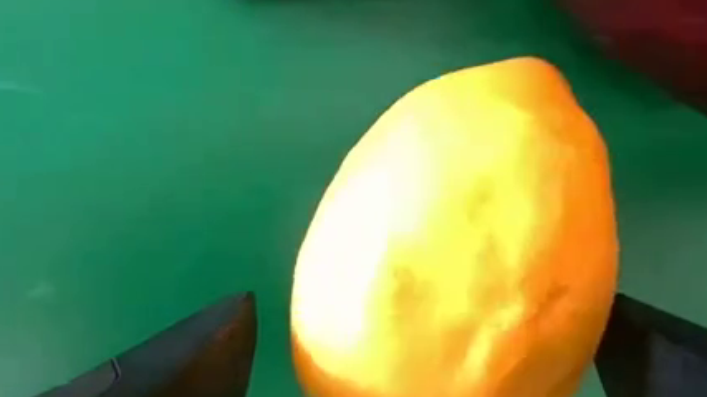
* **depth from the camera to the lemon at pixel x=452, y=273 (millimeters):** 80
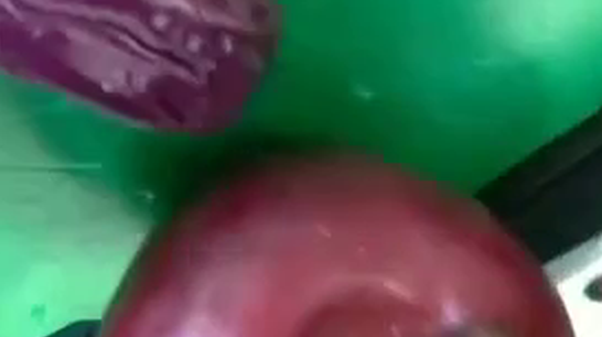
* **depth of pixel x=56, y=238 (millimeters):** 116
